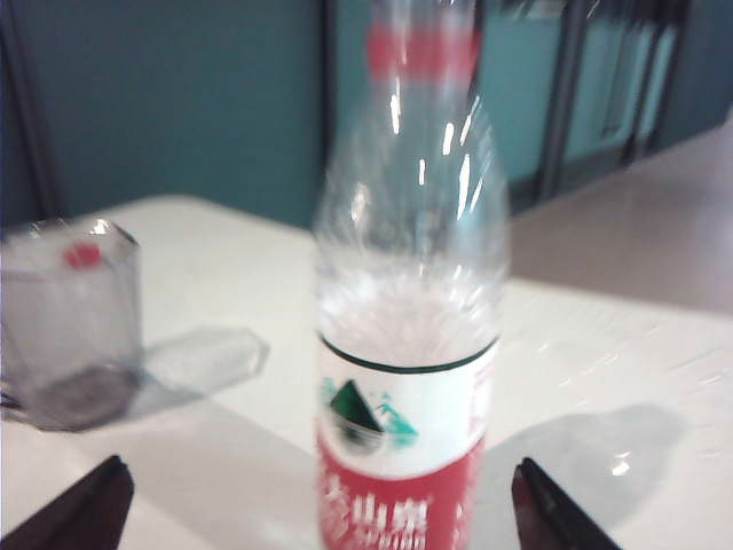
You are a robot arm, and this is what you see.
Range to the bottle at pixel 408,344? Measure in inches. No need to be exact. Just the number. 6
which of the point at 9,256 and the point at 88,131 does the camera see from farther away point at 88,131
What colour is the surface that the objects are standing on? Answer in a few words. White or off-white
distance from the point at 364,62 to the bottle at pixel 408,344? Measure in inches. No need to be exact. Just the number. 76
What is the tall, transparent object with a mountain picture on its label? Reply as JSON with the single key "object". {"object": "bottle"}
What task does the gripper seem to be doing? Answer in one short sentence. It seems to be reaching to grasp the plastic water bottle.
